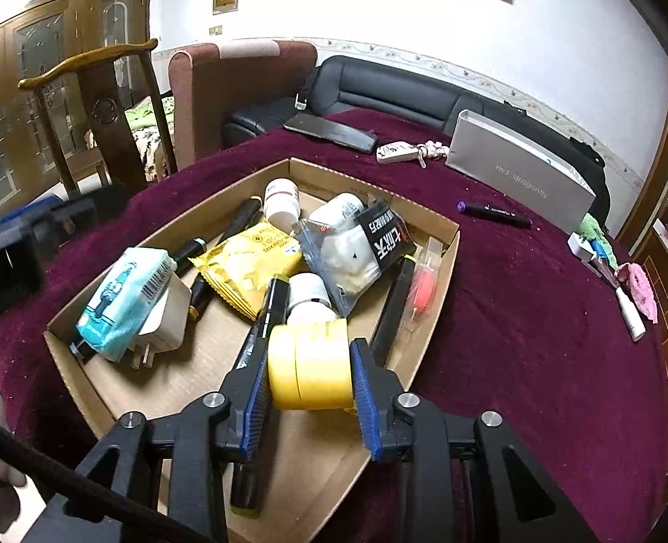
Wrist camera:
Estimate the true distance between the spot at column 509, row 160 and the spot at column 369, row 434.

47.9 cm

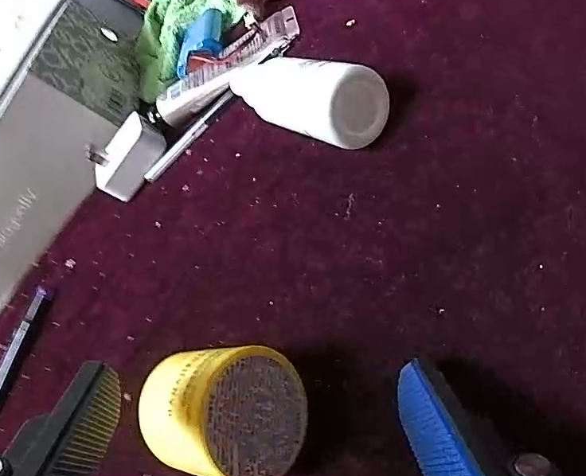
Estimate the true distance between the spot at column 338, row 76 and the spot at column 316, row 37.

9.0 cm

